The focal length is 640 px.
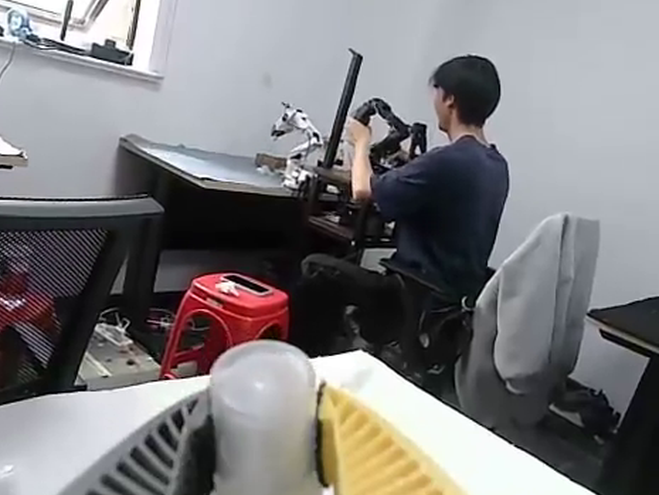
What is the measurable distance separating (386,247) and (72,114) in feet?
3.84

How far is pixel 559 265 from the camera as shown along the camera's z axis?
1691mm

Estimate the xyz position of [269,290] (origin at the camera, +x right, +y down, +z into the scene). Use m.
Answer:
(-0.185, 0.132, 1.970)

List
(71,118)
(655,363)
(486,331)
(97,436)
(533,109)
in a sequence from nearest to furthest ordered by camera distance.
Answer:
1. (97,436)
2. (655,363)
3. (486,331)
4. (71,118)
5. (533,109)

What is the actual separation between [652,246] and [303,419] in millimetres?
2612

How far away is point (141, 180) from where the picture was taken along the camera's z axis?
240.2cm

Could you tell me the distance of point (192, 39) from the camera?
2.42 meters

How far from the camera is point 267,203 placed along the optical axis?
2547 mm

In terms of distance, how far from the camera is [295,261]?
2287 millimetres

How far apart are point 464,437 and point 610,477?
106.2 cm

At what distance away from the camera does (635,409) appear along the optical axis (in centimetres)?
152.7

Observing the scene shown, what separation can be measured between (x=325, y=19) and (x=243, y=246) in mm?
1079

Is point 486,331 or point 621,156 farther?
point 621,156

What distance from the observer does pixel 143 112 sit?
7.691ft

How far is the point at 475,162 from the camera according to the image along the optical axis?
185.0 cm

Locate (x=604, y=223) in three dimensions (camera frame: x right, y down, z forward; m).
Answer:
(1.057, -0.091, 2.560)

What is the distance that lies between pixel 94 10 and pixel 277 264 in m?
1.15

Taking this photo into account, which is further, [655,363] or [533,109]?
[533,109]

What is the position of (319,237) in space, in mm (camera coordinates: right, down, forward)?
(-36, -36, 2301)

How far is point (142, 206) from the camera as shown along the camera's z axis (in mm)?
601

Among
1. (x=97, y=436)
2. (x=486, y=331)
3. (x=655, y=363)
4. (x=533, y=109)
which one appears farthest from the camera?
(x=533, y=109)

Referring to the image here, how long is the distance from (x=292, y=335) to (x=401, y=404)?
142.6 centimetres

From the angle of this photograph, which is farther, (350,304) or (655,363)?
(350,304)
